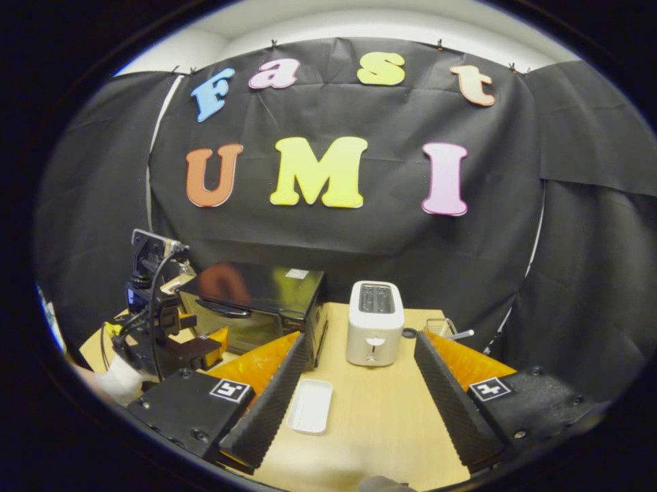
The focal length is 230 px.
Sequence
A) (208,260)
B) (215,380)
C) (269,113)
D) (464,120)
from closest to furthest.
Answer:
(215,380) < (464,120) < (269,113) < (208,260)

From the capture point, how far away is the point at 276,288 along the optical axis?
0.493 metres

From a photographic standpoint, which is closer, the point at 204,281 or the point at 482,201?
the point at 204,281

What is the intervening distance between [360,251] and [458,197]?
1.399ft

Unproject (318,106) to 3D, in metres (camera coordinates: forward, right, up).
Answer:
(0.701, -0.057, 0.621)

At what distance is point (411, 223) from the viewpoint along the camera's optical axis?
72.5 cm

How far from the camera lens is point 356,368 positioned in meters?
0.456

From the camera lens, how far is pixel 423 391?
359 millimetres

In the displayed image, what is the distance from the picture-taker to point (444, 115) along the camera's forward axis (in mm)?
609

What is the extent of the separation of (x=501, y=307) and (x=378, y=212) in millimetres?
739

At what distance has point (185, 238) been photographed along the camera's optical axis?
93.4 centimetres

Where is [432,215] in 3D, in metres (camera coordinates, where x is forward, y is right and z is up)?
(0.705, 0.361, 0.124)

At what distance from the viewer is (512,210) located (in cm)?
62.6

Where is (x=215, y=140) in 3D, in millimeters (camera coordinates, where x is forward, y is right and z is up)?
(793, -526, 537)

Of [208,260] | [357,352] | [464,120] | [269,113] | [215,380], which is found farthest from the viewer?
[208,260]

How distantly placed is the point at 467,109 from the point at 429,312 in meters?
0.923

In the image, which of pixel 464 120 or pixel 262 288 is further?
pixel 464 120

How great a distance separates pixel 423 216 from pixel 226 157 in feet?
2.761

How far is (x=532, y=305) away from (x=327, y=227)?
3.009 feet

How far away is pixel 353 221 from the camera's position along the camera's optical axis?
77.2 centimetres

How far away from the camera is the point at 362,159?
0.725 m

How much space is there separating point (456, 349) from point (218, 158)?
1.037m

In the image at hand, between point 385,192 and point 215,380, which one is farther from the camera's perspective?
point 385,192
